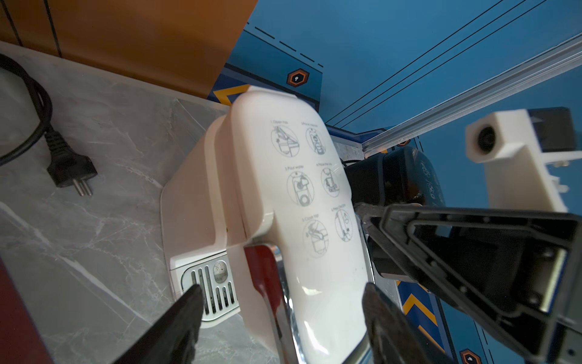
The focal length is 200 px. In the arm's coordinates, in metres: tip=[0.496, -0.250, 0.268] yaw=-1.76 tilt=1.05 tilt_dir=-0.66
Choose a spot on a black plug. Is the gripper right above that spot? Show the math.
Black plug: at (71, 172)
Spot straight below the gripper: (171, 282)
Error right in the picture ≈ -0.126 m
Error up in the picture ≈ 0.106 m
Picture right, in the arm's axes = (cos(yaw), sin(yaw)) = (cos(-1.76), sin(-1.76)) = (-0.188, -0.982)
Picture up, in the arm's axes = (-sin(yaw), cos(yaw)) = (0.982, -0.188)
Move = error right × picture right + error up × picture up = -0.126 × (-0.188, -0.982) + 0.106 × (0.982, -0.188) = (0.128, 0.104) m
Goal = tip + move = (0.496, -0.250) + (0.128, 0.104) = (0.624, -0.146) m
Length of the move = √(0.128² + 0.104²) = 0.165 m
Lined up (within 0.02 m)? 0.165 ≥ 0.02, so no
